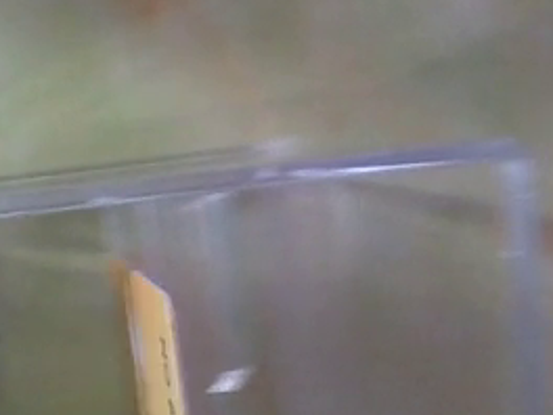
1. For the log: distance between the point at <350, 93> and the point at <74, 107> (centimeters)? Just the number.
5.0
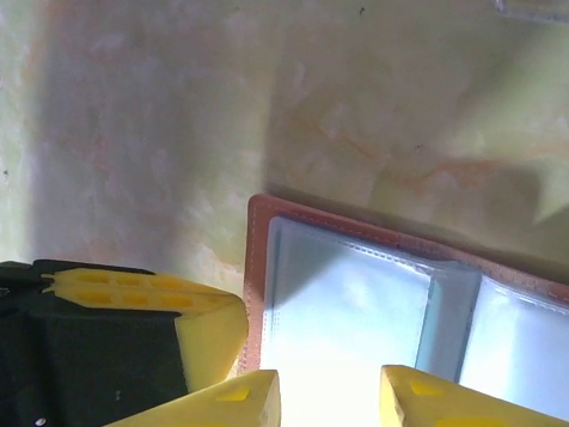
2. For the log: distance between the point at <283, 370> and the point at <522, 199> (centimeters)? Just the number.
10.8
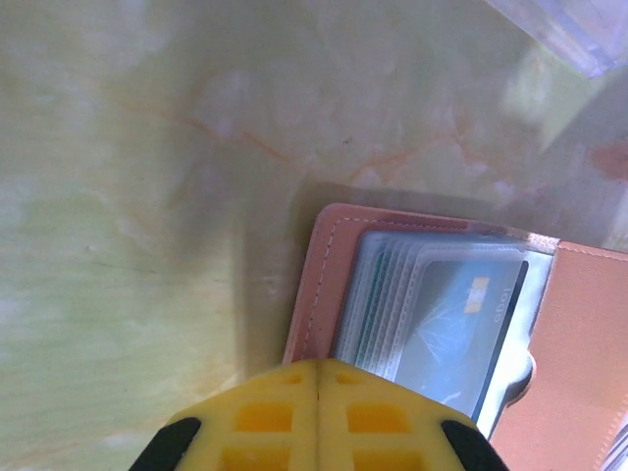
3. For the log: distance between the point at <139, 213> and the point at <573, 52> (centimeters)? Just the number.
15.3
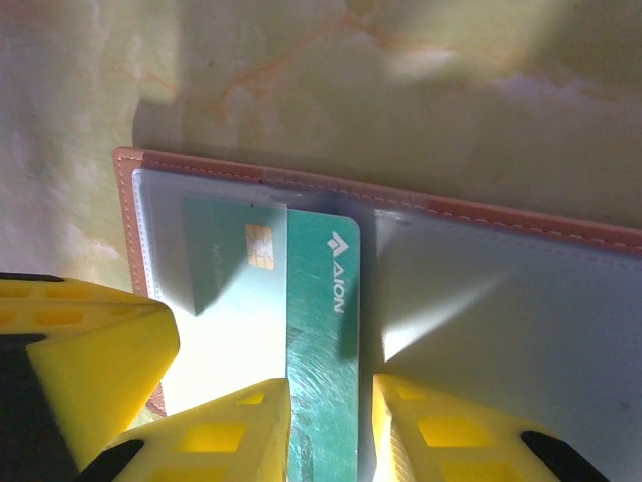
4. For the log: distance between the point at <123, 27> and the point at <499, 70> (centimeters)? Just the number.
10.4
